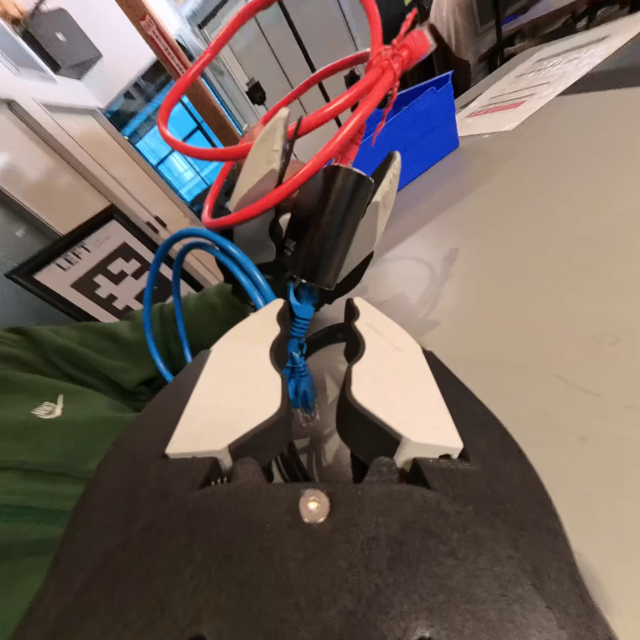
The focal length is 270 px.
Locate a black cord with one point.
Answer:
(325,337)

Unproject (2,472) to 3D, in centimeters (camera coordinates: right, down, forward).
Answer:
(-26.0, 12.4, 22.0)

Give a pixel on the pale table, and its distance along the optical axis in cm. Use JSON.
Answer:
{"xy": [519, 277], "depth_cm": 21.8}

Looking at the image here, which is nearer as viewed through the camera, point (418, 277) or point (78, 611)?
point (78, 611)

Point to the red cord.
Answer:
(277, 104)

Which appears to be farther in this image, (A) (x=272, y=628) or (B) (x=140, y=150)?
(B) (x=140, y=150)

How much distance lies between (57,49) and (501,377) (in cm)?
471.6

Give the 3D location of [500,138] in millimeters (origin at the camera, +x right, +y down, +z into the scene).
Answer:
(263, -264, 390)

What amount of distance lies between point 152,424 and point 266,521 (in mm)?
41

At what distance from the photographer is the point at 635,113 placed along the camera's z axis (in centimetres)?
26.9

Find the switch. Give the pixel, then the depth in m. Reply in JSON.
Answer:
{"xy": [329, 225], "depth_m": 0.117}

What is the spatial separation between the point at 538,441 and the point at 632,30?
63.1 cm

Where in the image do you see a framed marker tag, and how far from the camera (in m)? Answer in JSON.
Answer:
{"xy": [104, 270], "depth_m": 0.582}

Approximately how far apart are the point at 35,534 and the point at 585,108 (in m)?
0.69

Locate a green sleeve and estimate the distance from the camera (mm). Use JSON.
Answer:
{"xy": [69, 377], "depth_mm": 343}

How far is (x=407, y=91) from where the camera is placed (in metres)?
0.50

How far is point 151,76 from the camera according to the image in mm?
3598

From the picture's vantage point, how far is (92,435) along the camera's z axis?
0.27m

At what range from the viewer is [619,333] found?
15.4cm

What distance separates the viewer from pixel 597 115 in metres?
0.30

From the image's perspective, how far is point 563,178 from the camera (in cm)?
26.5

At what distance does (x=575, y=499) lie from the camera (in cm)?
12.2

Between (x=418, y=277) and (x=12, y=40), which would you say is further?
(x=12, y=40)
